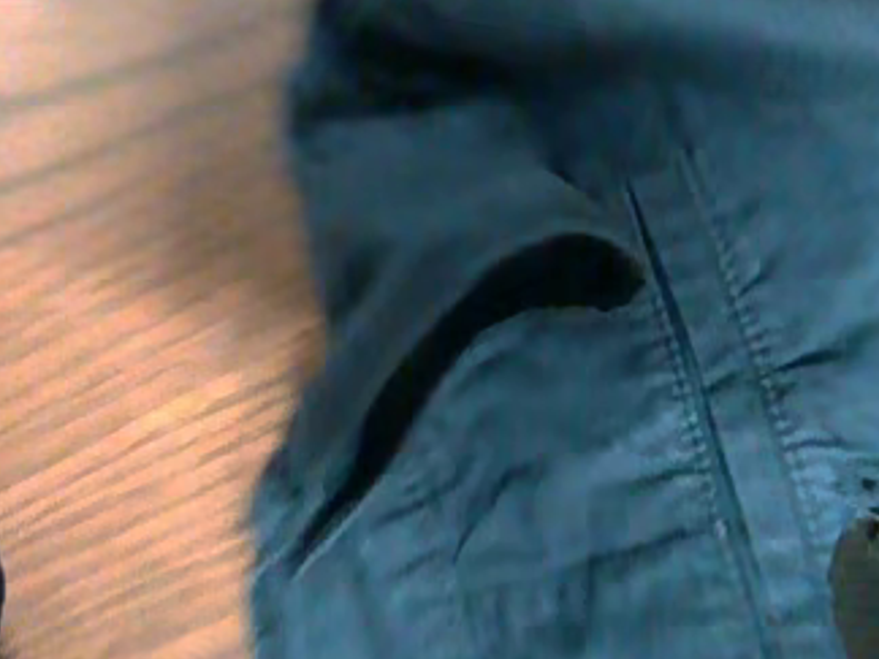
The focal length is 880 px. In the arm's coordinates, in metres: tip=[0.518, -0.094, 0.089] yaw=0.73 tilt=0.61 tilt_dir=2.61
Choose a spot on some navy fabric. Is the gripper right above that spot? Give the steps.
Navy fabric: pixel (788, 120)
Where the gripper would land: (504, 460)
Gap right in the image ~ 0.057 m
Gap up in the image ~ 0.070 m
Image right, in the arm's axes = (cos(yaw), sin(yaw)) = (cos(0.73), sin(0.73)) = (0.745, 0.667)
Image up, in the arm's axes = (-sin(yaw), cos(yaw)) = (-0.667, 0.745)
Move = gap right * image right + gap up * image up = 0.057 * (0.745, 0.667) + 0.070 * (-0.667, 0.745) = (-0.004, 0.090) m
New position = tip + move = (0.518, -0.094) + (-0.004, 0.090) = (0.514, -0.004) m
Distance to move = sqrt((-0.004)**2 + 0.090**2) = 0.090 m
Lined up (within 0.02 m)? 0.090 >= 0.02, so no
